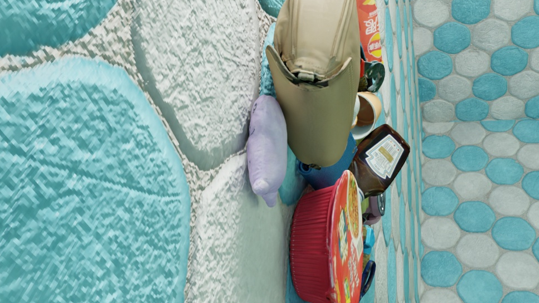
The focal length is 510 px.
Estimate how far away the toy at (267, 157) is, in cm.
50.1
